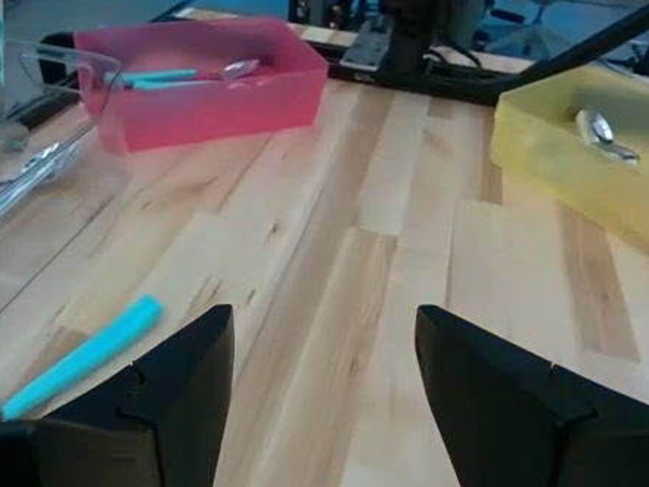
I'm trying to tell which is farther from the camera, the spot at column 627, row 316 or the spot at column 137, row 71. the spot at column 137, row 71
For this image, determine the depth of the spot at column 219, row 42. 62.2 cm
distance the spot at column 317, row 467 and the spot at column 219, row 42 54.7 cm
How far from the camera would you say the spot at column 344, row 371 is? 31.1 cm
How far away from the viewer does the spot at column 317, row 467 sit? 26.4 cm
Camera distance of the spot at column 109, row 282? 34.4 cm
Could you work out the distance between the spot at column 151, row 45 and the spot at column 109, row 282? 37.8 cm
